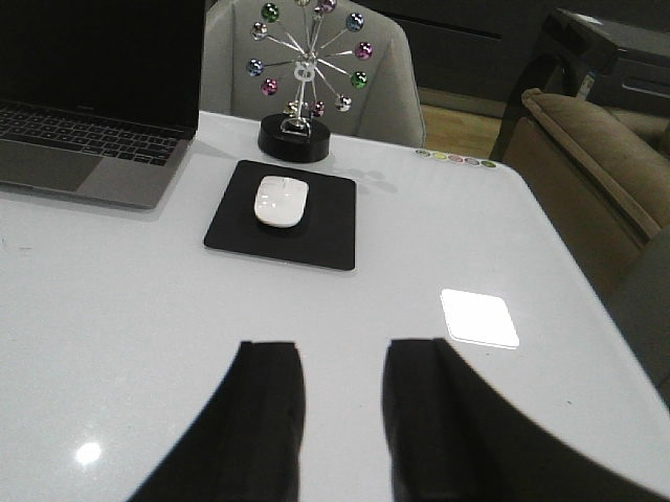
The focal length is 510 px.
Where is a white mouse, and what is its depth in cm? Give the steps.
Position in the image: (280, 196)
Opposite edges: (255, 196), (303, 206)
Size in pixels = √((303 - 255)² + (206 - 196)²) = 49 px
True size ≈ 5.7 cm
Depth = focal length × true size / size in pixels = 510 × 5.7 / 49 = 59.3 cm
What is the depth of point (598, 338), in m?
0.540
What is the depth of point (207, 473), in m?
0.073
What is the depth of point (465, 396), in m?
0.084
